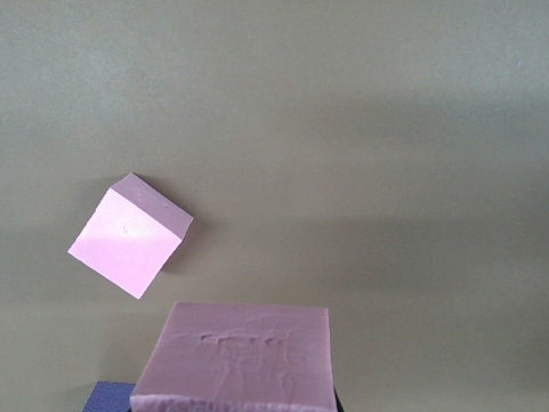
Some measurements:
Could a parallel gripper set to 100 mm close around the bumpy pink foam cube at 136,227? Yes.
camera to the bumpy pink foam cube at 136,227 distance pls About 12.3 in.
